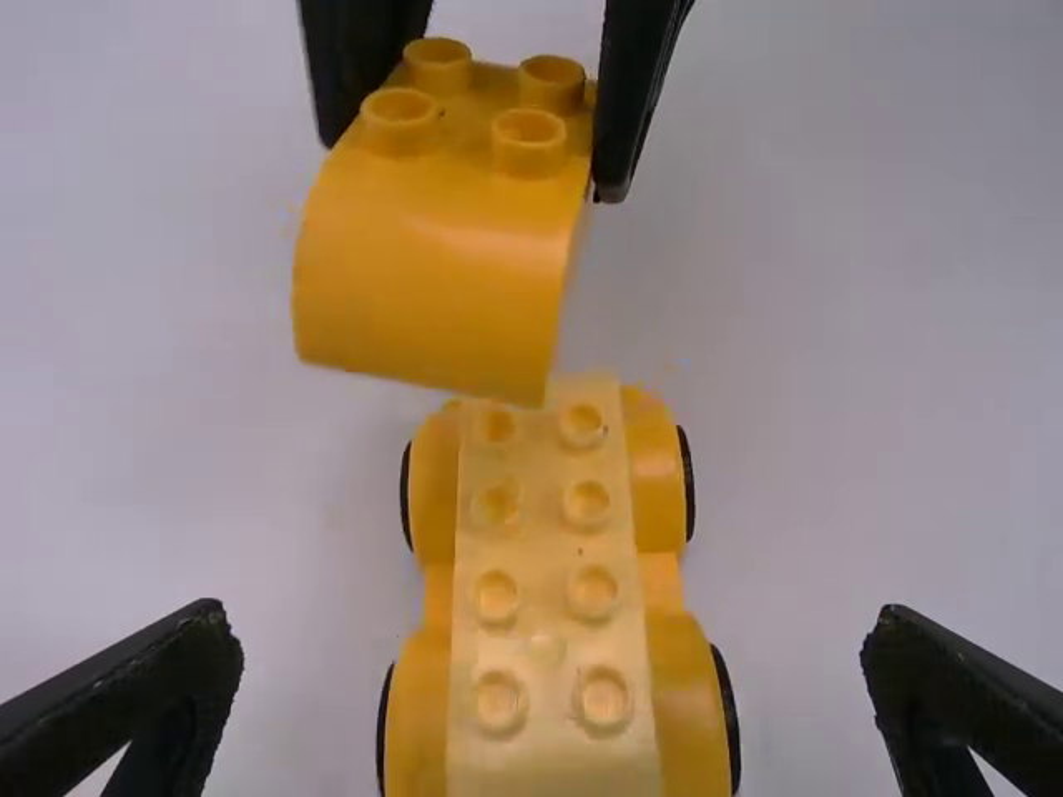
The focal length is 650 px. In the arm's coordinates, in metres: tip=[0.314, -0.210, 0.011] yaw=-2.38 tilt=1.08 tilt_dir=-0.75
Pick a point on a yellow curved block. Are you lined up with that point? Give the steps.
Yellow curved block: pixel (437, 248)
Where the gripper would land if lowered vertically: (556, 657)
Gap right in the image: about -0.007 m
Gap up in the image: about 0.032 m
Image right, in the arm's axes = (cos(yaw), sin(yaw)) = (cos(-2.38), sin(-2.38)) = (-0.724, -0.690)
Image up, in the arm's axes = (-sin(yaw), cos(yaw)) = (0.690, -0.724)
Move = gap right * image right + gap up * image up = -0.007 * (-0.724, -0.690) + 0.032 * (0.690, -0.724) = (0.027, -0.018) m
Target = tip + move = (0.314, -0.210) + (0.027, -0.018) = (0.341, -0.228) m
Distance to move = sqrt(0.027^2 + (-0.018)^2) = 0.032 m
Lined up (within 0.02 m)? 0.032 >= 0.02, so no
